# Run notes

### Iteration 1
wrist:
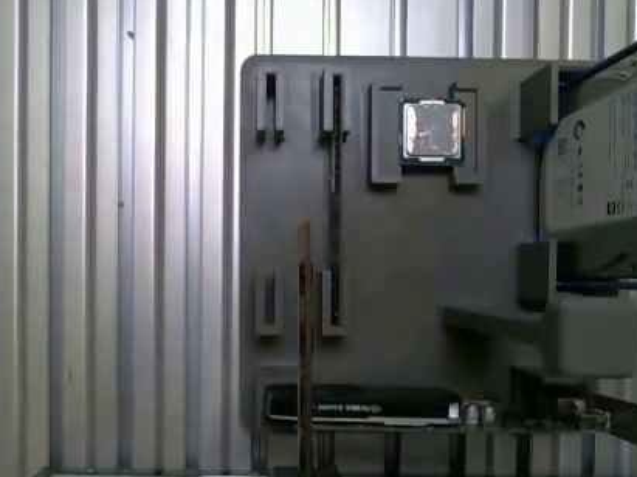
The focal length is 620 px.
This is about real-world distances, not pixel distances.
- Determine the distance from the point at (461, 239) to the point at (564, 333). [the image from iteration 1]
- It's about 5.5 inches.

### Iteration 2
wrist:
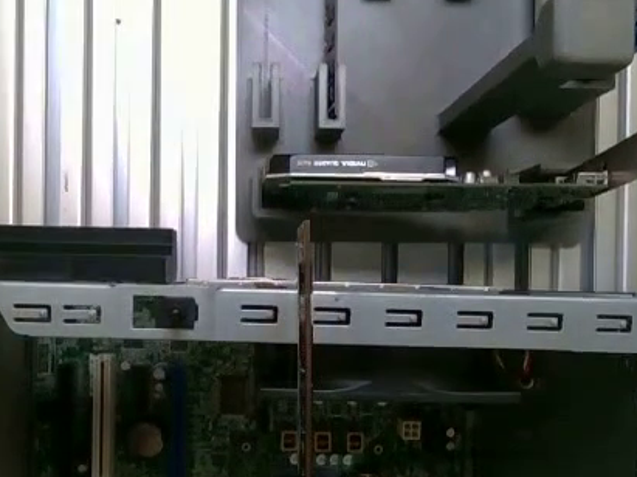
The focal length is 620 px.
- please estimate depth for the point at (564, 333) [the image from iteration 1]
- Approximately 8.9 inches.
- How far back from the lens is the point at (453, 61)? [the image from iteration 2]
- It's 14.6 inches away.

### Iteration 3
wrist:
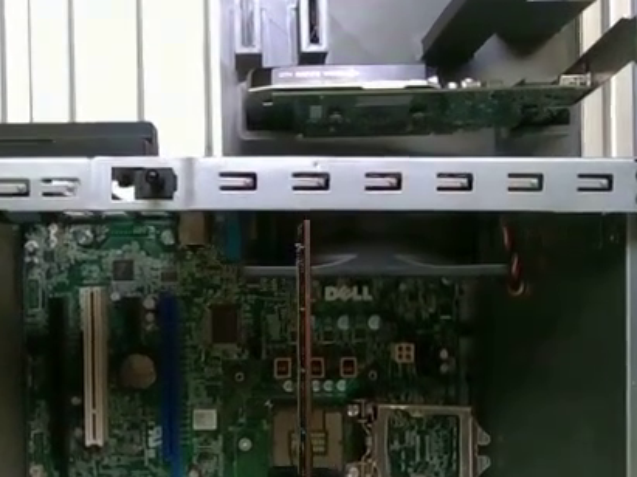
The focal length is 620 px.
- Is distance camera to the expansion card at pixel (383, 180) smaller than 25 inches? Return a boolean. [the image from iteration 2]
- true
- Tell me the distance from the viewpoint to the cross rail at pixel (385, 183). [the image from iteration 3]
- Close to 7.6 inches.

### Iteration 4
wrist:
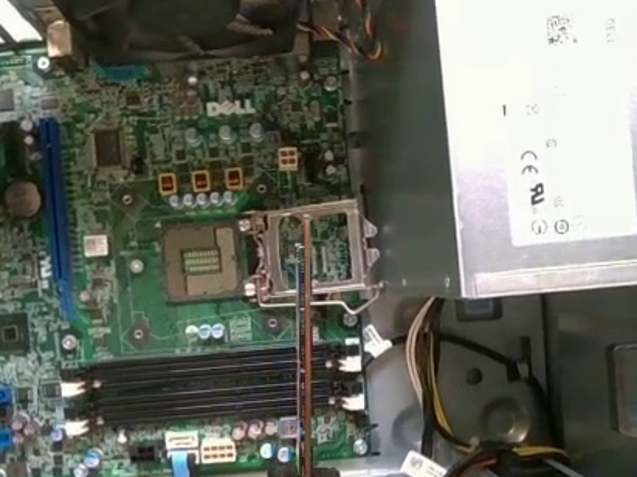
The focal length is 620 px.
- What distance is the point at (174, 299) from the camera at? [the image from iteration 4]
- Around 13.0 inches.

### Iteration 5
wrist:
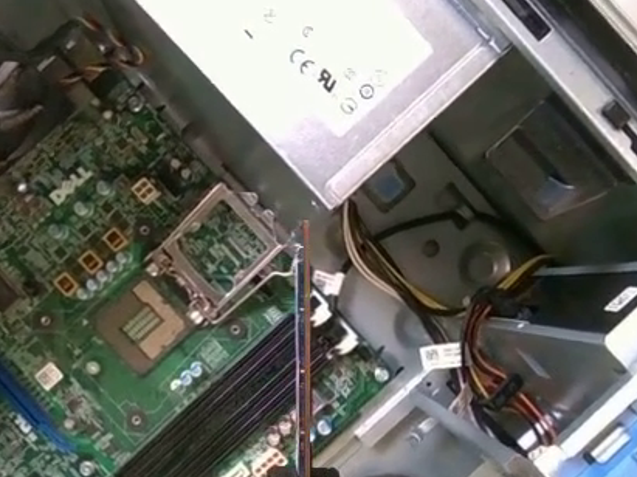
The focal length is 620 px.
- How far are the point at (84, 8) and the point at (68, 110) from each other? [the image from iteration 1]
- Close to 2.3 inches.

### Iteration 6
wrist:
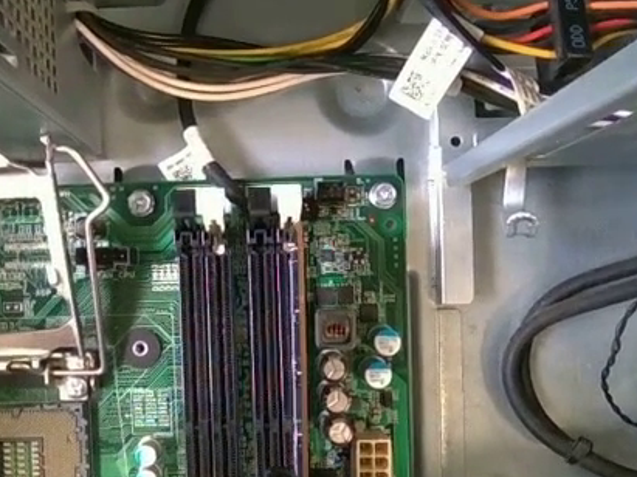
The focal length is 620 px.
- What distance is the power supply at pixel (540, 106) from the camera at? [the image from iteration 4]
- 8.4 inches or so.
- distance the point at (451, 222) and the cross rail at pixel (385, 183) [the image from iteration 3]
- Roughly 1.4 inches in a straight line.
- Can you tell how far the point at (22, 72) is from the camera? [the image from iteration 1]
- Roughly 13.6 inches.
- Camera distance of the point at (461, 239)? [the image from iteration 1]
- Roughly 14.2 inches.
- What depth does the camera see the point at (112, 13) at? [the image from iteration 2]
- Around 14.0 inches.
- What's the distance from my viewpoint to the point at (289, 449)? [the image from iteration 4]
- 12.9 inches from the camera.
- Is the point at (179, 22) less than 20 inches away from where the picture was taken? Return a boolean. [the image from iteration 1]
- true
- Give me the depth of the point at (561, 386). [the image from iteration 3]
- Looks like 10.1 inches.
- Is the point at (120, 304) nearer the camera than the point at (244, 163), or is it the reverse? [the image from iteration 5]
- Looks like the point at (244, 163).
